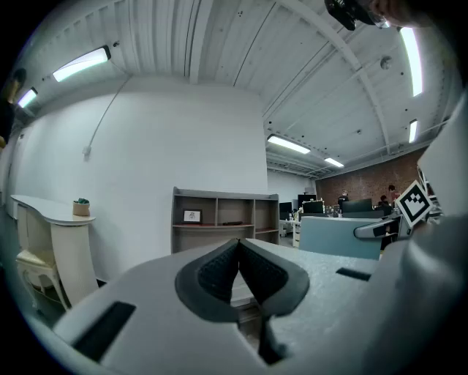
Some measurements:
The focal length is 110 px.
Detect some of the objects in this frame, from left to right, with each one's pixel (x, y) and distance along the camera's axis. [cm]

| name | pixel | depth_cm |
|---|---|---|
| framed picture | [189, 216] | 79.4 |
| gray wooden shelf | [226, 216] | 90.8 |
| black computer monitor | [284, 207] | 356.3 |
| black computer monitor | [301, 198] | 408.6 |
| black computer monitor | [315, 206] | 231.0 |

